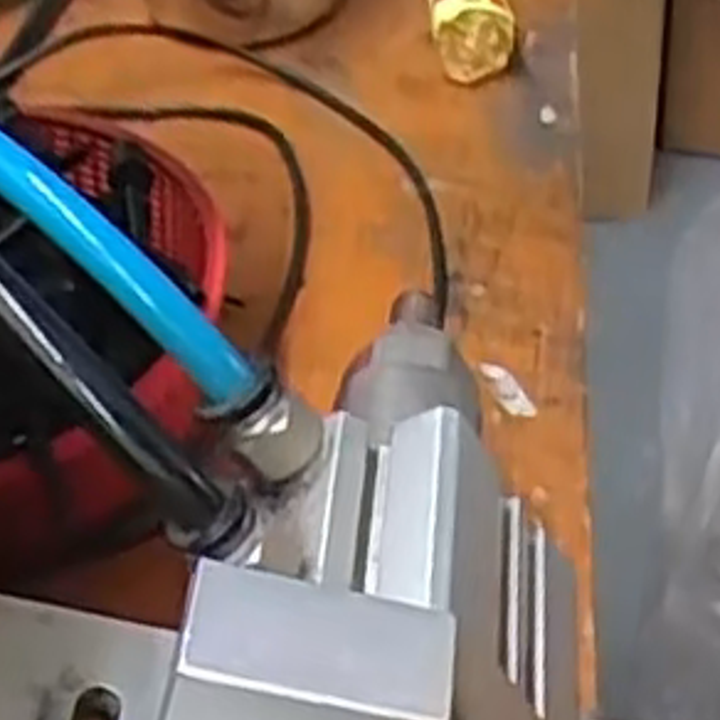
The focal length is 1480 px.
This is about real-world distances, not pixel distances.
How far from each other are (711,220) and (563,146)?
403mm

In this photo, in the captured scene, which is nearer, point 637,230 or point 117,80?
point 117,80

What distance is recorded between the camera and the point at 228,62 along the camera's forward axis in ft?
1.612

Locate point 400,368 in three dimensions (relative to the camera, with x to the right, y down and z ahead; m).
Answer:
(0.008, 0.002, 0.283)

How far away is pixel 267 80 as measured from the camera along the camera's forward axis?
487 millimetres

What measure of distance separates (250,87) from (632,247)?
1.085 meters

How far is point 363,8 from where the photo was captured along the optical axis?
517 mm

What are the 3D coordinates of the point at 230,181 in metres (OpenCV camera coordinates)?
(-0.038, -0.053, 0.455)

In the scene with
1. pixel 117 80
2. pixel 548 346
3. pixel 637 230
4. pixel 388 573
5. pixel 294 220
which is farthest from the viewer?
pixel 637 230

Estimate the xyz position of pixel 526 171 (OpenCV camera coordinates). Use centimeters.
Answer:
(5.1, -5.7, 45.6)

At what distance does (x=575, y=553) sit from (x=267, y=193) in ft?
0.537

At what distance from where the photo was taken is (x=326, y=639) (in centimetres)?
20.1

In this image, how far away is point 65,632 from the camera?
0.271m

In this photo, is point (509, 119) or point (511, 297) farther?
point (509, 119)

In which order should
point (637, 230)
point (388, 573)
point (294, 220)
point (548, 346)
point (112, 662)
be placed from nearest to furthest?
point (388, 573)
point (112, 662)
point (548, 346)
point (294, 220)
point (637, 230)

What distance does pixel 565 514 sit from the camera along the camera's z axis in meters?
0.348

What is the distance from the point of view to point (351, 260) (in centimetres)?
41.6

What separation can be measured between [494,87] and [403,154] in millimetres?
42

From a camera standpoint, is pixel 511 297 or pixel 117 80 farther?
pixel 117 80

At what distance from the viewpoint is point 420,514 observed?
0.231m

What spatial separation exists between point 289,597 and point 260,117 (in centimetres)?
29.3

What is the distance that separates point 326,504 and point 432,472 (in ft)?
0.058

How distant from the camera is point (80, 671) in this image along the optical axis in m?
0.266
